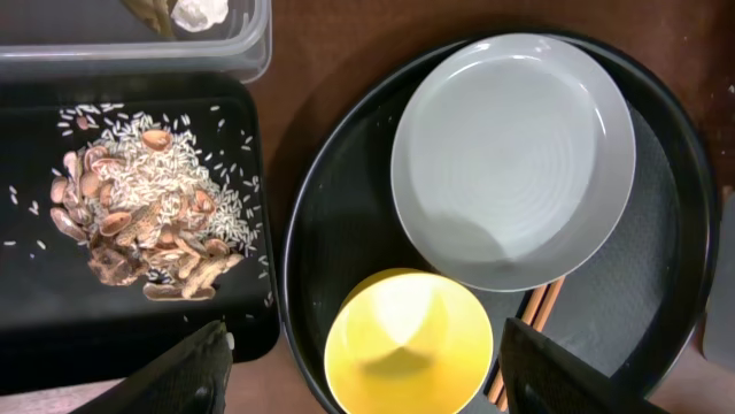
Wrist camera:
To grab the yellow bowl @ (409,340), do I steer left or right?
Right, as far as I can tell.
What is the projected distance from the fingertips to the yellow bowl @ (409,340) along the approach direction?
157 mm forward.
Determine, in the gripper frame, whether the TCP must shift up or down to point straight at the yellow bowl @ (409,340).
It's down.
